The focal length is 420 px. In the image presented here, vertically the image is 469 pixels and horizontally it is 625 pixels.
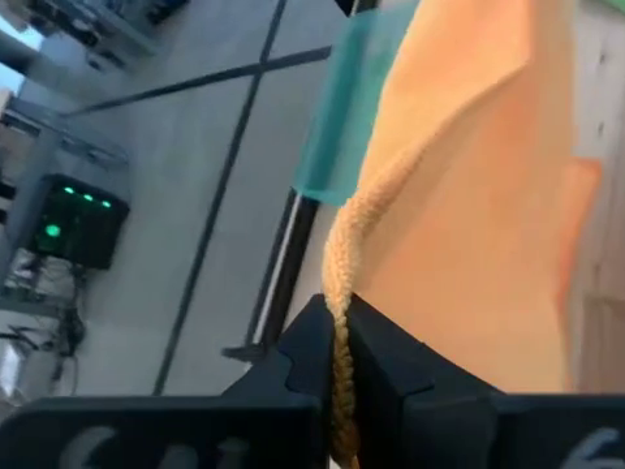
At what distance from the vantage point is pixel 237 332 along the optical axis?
1.824m

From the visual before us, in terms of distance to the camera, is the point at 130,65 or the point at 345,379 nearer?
the point at 345,379

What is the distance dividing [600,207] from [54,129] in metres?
3.005

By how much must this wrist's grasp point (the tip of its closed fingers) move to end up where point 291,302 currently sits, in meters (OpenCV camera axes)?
(-0.034, 0.070, 0.446)

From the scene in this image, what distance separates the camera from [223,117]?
7.887 ft

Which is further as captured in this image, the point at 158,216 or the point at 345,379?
the point at 158,216

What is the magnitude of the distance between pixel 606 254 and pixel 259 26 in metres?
2.518

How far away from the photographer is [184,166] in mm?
2504

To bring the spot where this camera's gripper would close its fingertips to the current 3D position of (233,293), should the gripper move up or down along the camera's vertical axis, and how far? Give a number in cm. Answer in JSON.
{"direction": "down", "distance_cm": 25.1}

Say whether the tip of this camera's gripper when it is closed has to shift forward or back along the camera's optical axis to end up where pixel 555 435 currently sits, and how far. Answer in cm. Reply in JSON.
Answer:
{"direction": "back", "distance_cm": 7.4}

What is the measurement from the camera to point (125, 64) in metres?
3.540

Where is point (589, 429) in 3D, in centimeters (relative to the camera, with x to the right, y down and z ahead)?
(2.3, 1.6, 3.6)

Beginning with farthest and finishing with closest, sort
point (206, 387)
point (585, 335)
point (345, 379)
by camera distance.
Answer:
point (206, 387) → point (585, 335) → point (345, 379)

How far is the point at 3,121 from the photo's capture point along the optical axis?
7.549ft

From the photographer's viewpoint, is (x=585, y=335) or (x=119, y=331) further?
(x=119, y=331)

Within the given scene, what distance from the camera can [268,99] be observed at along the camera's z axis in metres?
2.203

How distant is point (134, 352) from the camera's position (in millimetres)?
2231

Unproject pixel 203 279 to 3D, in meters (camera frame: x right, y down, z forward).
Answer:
(-0.543, 0.223, 2.073)

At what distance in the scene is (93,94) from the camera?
148.94 inches

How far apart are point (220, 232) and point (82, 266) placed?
1.167 metres

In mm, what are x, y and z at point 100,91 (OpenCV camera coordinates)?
(-1902, -1280, 3686)

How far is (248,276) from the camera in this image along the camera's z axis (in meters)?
1.894

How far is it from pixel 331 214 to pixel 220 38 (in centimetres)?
256.6

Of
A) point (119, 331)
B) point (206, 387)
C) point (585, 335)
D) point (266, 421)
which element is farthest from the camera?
point (119, 331)

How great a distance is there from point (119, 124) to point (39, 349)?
5.799 ft

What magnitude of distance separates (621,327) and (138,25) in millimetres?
3883

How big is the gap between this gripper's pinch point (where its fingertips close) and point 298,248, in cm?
45.9
